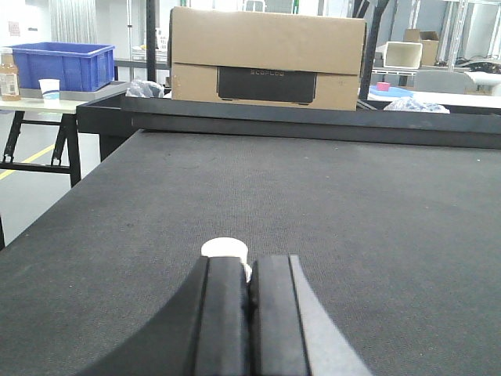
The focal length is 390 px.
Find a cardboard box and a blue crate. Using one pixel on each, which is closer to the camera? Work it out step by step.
Cardboard box: at (267, 58), depth ≈ 92.0 cm
Blue crate: at (67, 64), depth ≈ 141.2 cm
Compare the depths: 92.0 < 141.2
Answer: cardboard box
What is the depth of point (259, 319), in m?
0.081
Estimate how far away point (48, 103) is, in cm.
133.6
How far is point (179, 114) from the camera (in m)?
0.927
